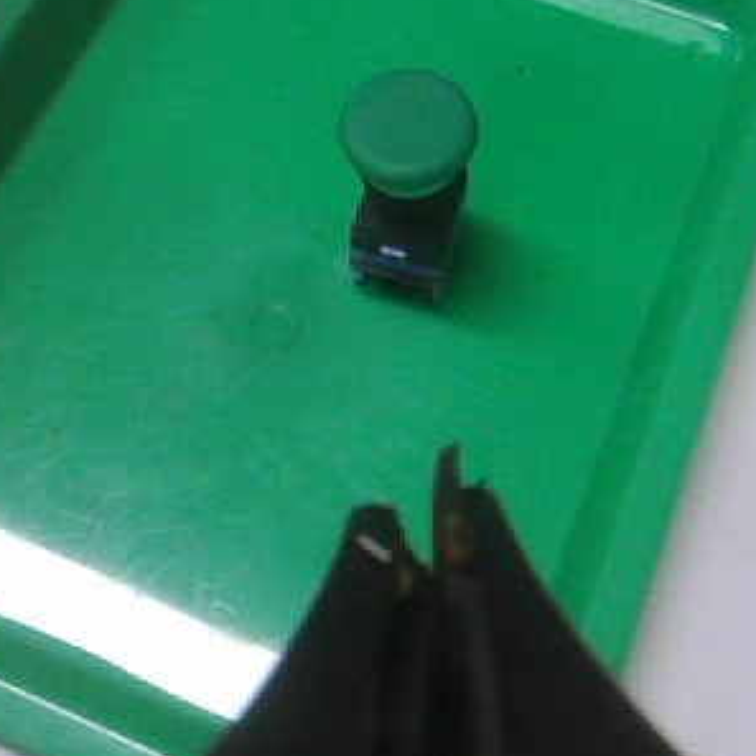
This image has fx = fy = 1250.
Operator: which is narrower irl: the green tray near 47,431 or the green button?
Robot: green button
Operator: left or right: which way should the green tray near 47,431 move to be centred horizontally in the shot?
Robot: right
Operator: If the robot picked up the green tray near 47,431, which horizontal direction would it need to carry it to reach the green button?
Robot: right
Operator: Picture-wise, does getting the green tray near 47,431 to the green button require moving it down or up?
Robot: up
